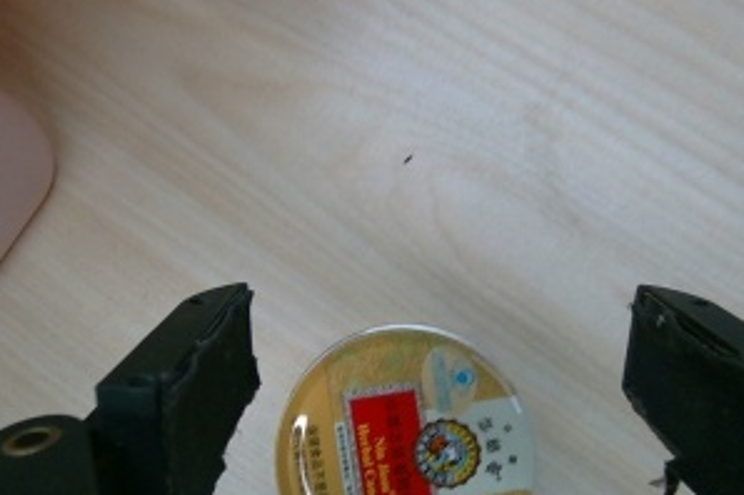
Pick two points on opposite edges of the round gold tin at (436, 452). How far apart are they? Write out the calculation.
Physical size ≈ 6.8 cm
Edges: (275, 452), (533, 452)
Size in pixels = 533 - 275 = 258 px
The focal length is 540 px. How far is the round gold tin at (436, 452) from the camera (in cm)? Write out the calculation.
Depth = focal length · physical size / size in pixels = 540 · 6.8 / 258 = 14.2 cm
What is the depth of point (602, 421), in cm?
16.4
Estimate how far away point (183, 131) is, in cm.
17.6
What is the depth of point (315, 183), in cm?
17.4
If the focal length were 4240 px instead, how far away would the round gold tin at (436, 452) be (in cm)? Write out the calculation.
Depth = focal length · physical size / size in pixels = 4240 · 6.8 / 258 = 111.8 cm
